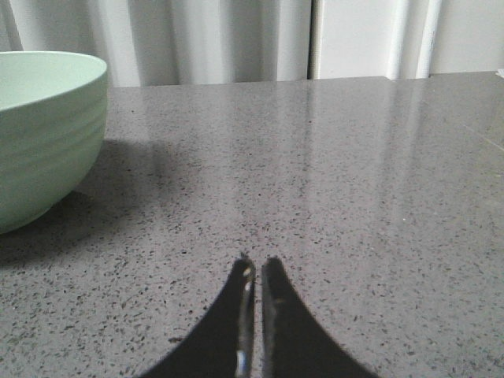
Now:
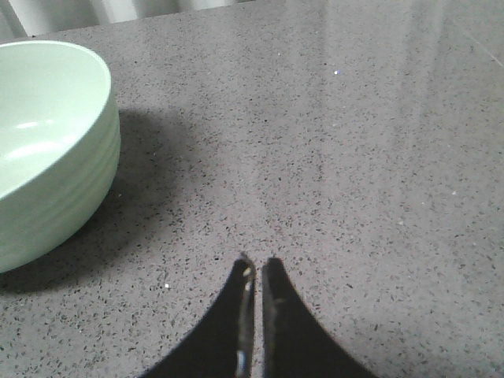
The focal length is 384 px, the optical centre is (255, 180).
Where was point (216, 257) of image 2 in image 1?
[184, 251]
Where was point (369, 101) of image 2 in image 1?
[350, 147]
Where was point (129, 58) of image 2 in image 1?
[127, 108]
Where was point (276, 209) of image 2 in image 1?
[254, 216]
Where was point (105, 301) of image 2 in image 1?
[50, 282]
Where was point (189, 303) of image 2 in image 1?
[146, 288]
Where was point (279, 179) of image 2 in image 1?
[259, 194]
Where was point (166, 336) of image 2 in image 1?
[113, 317]
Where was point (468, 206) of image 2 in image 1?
[450, 224]
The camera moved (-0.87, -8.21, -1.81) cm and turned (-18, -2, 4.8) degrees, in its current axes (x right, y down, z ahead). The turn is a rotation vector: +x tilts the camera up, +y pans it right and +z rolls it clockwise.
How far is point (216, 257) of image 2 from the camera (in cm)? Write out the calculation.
Match in image 1: (184, 251)
Lens distortion: small
With the camera's turn undone = (184, 251) rotated by (18, 2, -4.8) degrees = (200, 134)
Disparity in y = 134 - 257 = -123 px
Pixels from centre = 134 - 180 = -46 px
Depth = (focal length · move down - pixels from centre · move ahead) / disparity = (384 · (-8.21) - (-46) · (-1.81)) / (-123) = (-3152.64 - 83.26) / (-123) = -3235.9 / (-123) = 26.3 cm
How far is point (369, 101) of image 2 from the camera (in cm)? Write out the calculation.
Match in image 1: (350, 147)
Lens distortion: small
With the camera's turn undone = (350, 147) rotated by (18, 2, -4.8) degrees = (364, 7)
Disparity in y = 7 - 101 = -94 px
Pixels from centre = 7 - 180 = -173 px
Depth = (focal length · move down - pixels from centre · move ahead) / disparity = (384 · (-8.21) - (-173) · (-1.81)) / (-94) = (-3152.64 - 313.13) / (-94) = -3465.77 / (-94) = 36.9 cm
